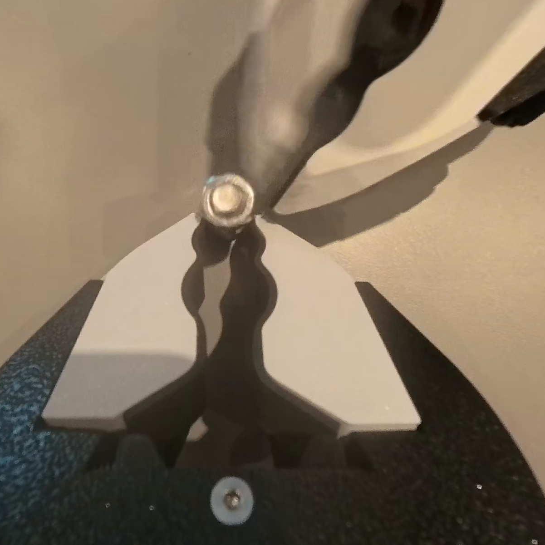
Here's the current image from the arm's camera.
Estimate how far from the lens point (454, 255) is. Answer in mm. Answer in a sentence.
Point (454, 255) sits 155 mm from the camera.
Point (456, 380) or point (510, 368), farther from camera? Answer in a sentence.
Of the pair point (456, 380) and point (510, 368), the one farther out is point (510, 368).
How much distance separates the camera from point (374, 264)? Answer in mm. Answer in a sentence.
The depth of point (374, 264) is 151 mm.
